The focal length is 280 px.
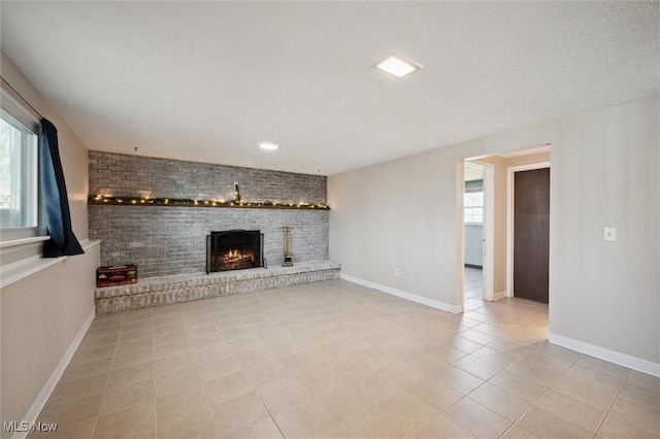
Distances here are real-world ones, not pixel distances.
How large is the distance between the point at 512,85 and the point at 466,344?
2566 millimetres

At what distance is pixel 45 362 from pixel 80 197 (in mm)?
2503

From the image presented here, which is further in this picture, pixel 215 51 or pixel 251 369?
pixel 251 369

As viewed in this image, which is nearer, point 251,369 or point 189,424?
point 189,424

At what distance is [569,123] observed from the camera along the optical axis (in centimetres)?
296

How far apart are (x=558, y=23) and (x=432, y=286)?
3.57m

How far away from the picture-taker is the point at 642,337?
253cm

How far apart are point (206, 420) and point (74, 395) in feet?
3.79

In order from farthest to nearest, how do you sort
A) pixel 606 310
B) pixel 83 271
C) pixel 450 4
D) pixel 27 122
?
pixel 83 271, pixel 606 310, pixel 27 122, pixel 450 4

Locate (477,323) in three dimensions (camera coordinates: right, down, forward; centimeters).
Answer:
(194, 136, 370)

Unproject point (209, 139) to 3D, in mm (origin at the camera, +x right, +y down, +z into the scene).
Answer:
(-1640, -1091, 3855)

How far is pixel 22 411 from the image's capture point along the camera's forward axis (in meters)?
1.74

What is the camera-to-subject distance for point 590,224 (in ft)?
9.34

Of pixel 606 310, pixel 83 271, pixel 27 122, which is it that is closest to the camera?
pixel 27 122

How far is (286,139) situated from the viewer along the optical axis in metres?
3.85

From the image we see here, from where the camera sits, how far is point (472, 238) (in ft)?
26.0

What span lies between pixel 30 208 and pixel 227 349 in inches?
83.3

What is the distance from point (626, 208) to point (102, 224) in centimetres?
667

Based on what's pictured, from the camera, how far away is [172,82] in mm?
2252

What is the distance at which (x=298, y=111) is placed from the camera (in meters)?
2.86

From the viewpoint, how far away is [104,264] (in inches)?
180

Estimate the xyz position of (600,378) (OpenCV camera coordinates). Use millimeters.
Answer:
(2308, 1358, 2408)

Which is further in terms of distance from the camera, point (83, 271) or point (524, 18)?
point (83, 271)
